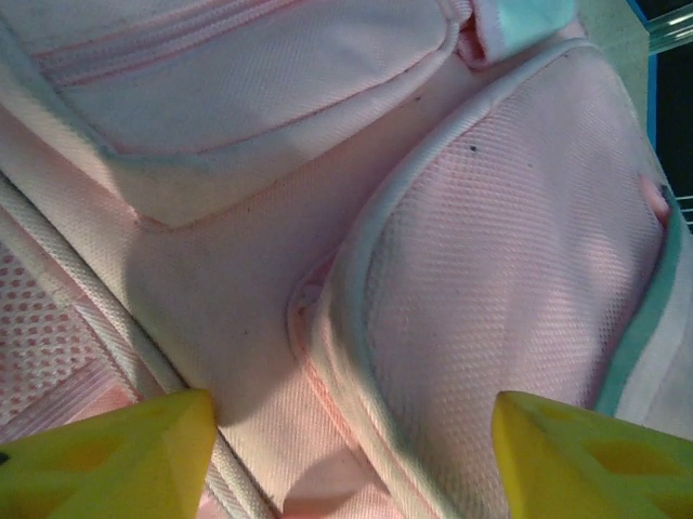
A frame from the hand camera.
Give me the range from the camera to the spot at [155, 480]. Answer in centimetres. 6.8
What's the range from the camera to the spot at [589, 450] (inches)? 2.6
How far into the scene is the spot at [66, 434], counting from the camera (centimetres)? 7.0
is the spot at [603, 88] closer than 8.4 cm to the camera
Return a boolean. false
